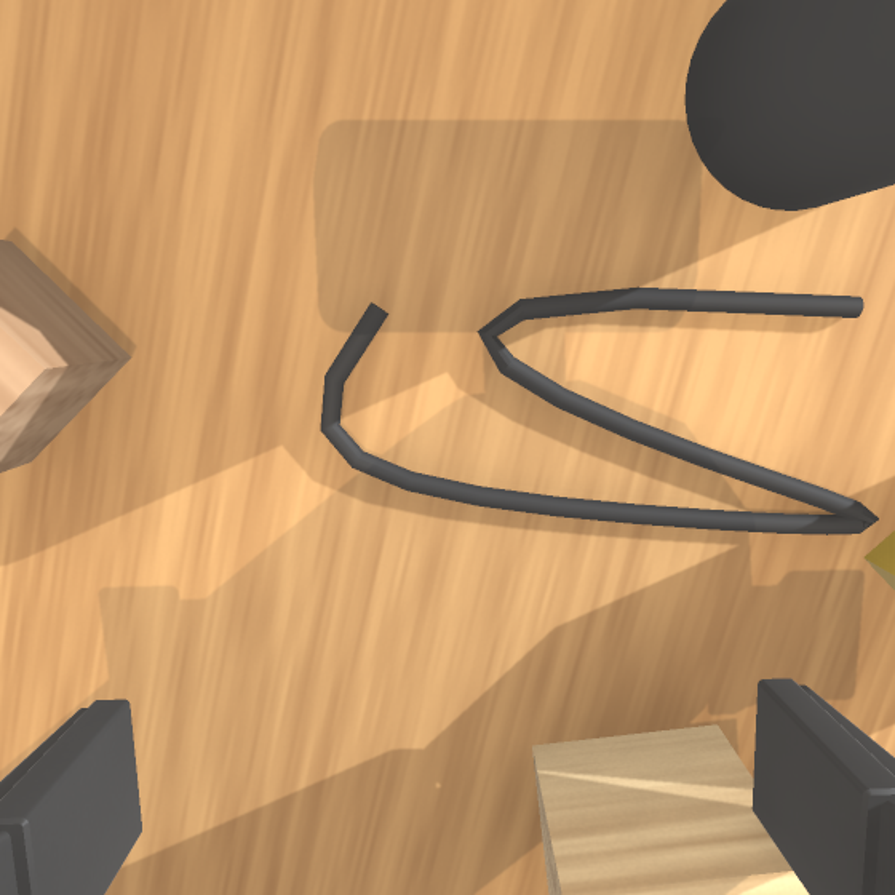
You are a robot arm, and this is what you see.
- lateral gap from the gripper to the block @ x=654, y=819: right 36 millimetres
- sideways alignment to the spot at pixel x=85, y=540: left 70 millimetres
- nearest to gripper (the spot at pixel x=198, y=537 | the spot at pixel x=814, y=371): the spot at pixel x=198, y=537
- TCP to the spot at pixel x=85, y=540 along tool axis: 28 millimetres
